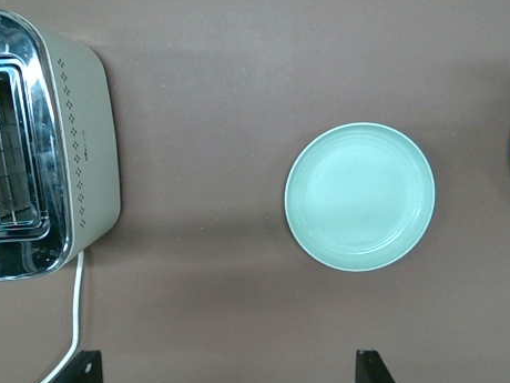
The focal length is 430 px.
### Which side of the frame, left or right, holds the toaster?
left

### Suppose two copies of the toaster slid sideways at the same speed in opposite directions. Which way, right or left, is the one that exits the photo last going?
right

